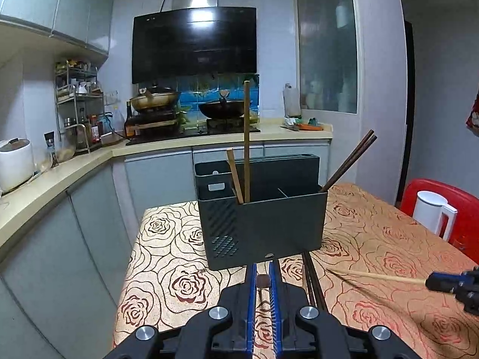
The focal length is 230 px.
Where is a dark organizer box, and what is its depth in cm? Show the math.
Location: (281, 222)
Endpoints: (200, 217), (326, 203)
Size in pixels = √((326 − 200)² + (217 − 203)²) = 127 px
True size ≈ 20.3 cm
Depth = focal length × true size / size in pixels = 230 × 20.3 / 127 = 36.8 cm
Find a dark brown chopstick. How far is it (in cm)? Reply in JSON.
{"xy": [363, 147], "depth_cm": 33.3}
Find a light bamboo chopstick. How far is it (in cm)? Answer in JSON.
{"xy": [229, 151], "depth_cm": 27.1}
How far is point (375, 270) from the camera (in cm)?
35.8
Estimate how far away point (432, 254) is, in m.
0.378
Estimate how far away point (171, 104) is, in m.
1.184
